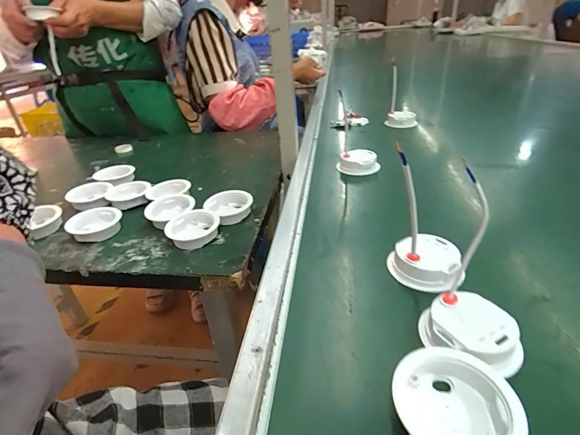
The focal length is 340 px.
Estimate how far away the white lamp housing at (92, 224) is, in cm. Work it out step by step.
Endpoints: (64, 229), (122, 214)
Real size ≈ 8.9 cm
Size in the image = √((122 - 64)² + (229 - 214)²) = 60 px
Depth = focal length × real size / size in the image = 340 × 8.9 / 60 = 50.4 cm
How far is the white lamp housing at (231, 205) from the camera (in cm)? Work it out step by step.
Endpoints: (202, 206), (251, 206)
Real size ≈ 7.6 cm
Size in the image = 251 - 202 = 49 px
Depth = focal length × real size / size in the image = 340 × 7.6 / 49 = 52.7 cm
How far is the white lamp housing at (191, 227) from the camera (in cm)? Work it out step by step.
Endpoints: (163, 230), (218, 230)
Real size ≈ 7.7 cm
Size in the image = 218 - 163 = 55 px
Depth = focal length × real size / size in the image = 340 × 7.7 / 55 = 47.6 cm
